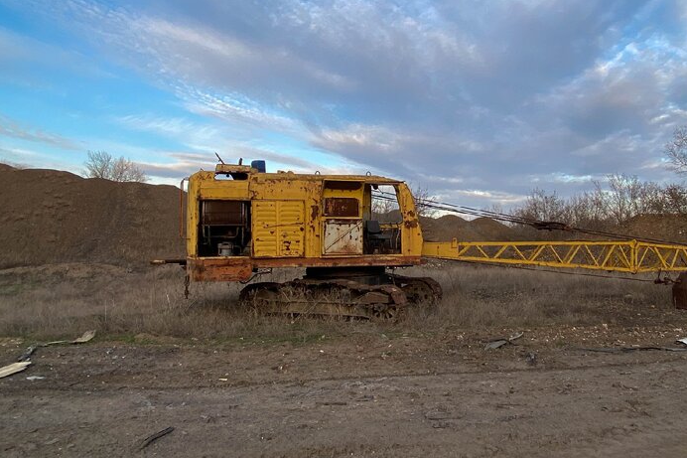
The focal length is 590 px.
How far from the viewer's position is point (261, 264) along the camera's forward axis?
12022 mm

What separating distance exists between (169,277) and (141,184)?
841 inches

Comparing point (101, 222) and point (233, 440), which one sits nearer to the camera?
point (233, 440)

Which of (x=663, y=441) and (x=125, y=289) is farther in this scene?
(x=125, y=289)

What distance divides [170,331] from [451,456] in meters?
7.32

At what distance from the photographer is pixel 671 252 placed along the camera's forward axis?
57.3 feet

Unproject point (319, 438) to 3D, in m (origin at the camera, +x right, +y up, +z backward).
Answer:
(-0.19, -1.74, -5.14)

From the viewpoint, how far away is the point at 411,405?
5.96m

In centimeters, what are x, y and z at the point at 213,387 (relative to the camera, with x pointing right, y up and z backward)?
(-144, -177, -697)

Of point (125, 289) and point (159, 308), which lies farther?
point (125, 289)

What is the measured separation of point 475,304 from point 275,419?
26.2 ft

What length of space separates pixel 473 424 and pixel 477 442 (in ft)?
1.35

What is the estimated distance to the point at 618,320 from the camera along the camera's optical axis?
36.8ft

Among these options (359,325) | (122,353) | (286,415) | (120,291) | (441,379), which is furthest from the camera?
(120,291)

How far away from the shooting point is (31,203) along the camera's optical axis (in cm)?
3665

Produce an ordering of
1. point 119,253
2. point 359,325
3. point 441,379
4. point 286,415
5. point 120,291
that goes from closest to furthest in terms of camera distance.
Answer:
1. point 286,415
2. point 441,379
3. point 359,325
4. point 120,291
5. point 119,253

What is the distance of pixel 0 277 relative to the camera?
27.1 m

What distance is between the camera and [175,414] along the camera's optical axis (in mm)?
5903

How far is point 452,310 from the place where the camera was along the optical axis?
1214cm

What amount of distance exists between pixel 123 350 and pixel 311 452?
214 inches

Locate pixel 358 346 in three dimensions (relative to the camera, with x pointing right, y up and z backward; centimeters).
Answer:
(26, -178, -928)

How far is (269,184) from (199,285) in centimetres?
650

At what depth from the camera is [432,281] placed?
13513mm
